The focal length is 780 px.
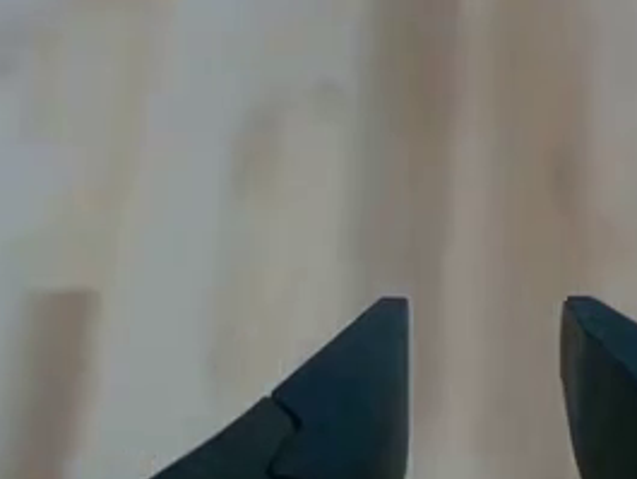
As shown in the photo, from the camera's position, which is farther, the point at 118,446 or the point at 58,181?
the point at 58,181

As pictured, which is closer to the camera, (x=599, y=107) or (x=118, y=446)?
(x=599, y=107)

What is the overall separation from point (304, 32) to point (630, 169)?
0.461 feet

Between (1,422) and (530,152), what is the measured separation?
0.691ft

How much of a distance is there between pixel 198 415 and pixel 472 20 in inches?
6.75

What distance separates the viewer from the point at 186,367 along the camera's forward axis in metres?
0.278

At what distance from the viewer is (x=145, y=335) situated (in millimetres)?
288

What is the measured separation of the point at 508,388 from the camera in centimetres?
23.4

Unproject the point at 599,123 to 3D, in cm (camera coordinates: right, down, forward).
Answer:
(9.5, -3.9, 25.2)

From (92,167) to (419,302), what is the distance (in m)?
0.151

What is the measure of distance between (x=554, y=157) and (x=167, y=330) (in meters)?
0.148

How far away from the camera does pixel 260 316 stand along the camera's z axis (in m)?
0.274

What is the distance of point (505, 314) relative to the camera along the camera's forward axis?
0.795ft

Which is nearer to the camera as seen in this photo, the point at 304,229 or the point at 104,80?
the point at 304,229

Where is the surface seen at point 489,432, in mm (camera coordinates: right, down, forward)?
(52, 58, 232)

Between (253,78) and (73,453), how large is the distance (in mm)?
152

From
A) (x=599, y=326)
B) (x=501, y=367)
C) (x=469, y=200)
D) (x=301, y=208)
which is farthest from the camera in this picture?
(x=301, y=208)

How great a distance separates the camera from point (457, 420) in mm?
237

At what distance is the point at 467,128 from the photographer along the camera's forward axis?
10.63 inches

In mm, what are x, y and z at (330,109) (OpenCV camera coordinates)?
(5, -49, 294)

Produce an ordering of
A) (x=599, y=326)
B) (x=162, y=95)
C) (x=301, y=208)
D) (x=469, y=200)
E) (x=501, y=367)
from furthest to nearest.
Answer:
(x=162, y=95) > (x=301, y=208) > (x=469, y=200) > (x=501, y=367) > (x=599, y=326)

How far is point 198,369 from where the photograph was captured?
0.276m

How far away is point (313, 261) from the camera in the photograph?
0.274 metres
